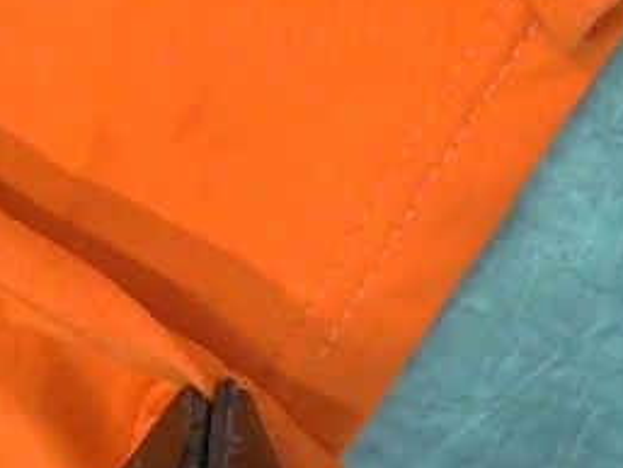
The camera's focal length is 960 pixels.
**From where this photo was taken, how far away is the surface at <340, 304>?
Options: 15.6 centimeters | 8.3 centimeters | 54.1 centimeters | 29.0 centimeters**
15.6 centimeters

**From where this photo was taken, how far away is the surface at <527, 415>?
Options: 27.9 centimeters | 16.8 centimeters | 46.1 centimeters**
16.8 centimeters

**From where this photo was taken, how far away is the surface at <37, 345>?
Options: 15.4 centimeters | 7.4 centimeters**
15.4 centimeters

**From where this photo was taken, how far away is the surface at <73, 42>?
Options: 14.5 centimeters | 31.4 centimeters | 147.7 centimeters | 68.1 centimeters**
14.5 centimeters

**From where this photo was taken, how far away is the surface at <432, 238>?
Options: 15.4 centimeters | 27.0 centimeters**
15.4 centimeters

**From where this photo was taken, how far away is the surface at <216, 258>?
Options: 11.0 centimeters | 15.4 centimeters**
15.4 centimeters

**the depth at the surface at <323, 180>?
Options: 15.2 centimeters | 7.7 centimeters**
15.2 centimeters

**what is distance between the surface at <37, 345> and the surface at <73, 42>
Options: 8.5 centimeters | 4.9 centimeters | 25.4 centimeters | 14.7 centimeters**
4.9 centimeters

